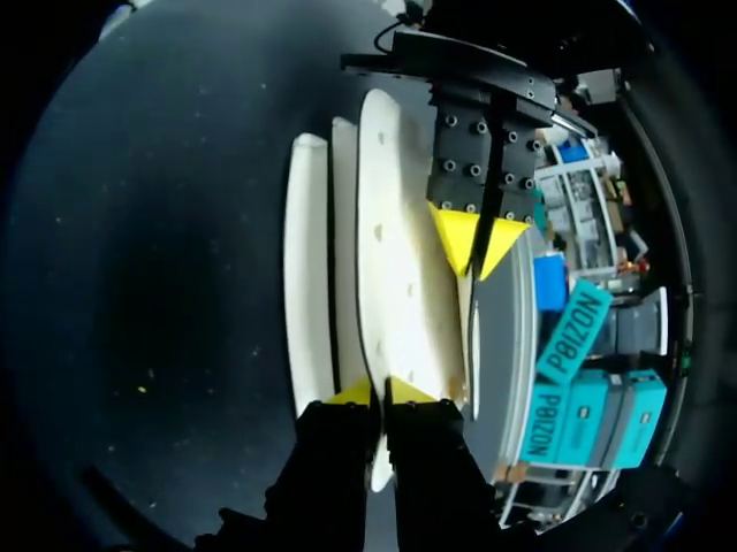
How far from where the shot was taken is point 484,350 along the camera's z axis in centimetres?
31.9

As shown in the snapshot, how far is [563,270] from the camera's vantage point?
2.239ft

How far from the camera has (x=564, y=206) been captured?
198.4cm

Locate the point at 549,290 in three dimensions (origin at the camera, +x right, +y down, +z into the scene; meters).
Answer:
(0.577, 0.013, 0.695)

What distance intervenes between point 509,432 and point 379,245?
97.0 centimetres

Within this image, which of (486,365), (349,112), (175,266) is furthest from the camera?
(486,365)

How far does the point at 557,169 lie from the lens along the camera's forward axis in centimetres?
200.0

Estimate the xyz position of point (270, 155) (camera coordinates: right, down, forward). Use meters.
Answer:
(-0.066, -0.078, 0.121)

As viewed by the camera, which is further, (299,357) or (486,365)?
(486,365)

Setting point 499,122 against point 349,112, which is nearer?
point 499,122

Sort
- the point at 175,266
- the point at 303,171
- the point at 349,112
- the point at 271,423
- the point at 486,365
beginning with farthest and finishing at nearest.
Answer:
1. the point at 486,365
2. the point at 349,112
3. the point at 303,171
4. the point at 271,423
5. the point at 175,266

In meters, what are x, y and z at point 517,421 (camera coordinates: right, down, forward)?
(0.509, 0.504, 0.707)

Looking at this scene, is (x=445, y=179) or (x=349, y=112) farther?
(x=349, y=112)

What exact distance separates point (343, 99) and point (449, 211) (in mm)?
151

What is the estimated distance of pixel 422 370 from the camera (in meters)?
0.14

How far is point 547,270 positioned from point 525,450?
2.333 ft

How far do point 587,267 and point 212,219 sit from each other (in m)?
2.75

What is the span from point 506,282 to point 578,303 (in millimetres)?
471

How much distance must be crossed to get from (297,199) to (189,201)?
0.06 metres

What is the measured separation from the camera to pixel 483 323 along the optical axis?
1.037ft

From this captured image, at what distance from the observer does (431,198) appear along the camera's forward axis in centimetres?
10.9

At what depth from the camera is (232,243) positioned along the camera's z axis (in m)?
0.11

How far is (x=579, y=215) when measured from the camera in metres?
1.87
